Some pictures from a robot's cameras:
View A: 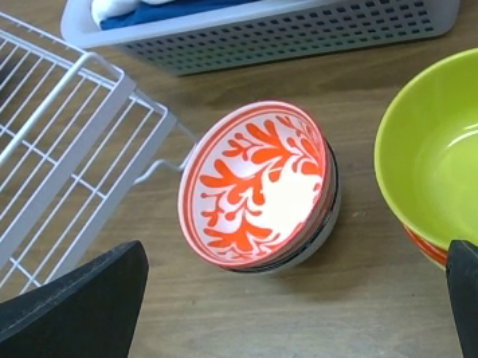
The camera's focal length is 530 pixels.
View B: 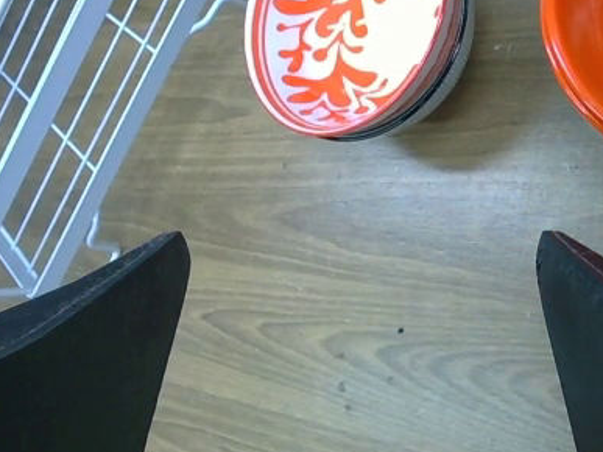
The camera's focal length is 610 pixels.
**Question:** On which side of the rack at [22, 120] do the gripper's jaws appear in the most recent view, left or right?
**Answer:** right

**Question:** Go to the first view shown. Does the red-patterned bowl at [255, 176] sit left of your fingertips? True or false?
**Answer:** True.

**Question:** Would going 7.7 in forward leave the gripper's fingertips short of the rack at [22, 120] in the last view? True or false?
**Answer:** False.

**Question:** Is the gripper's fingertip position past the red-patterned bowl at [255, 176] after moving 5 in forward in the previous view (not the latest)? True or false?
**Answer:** False.

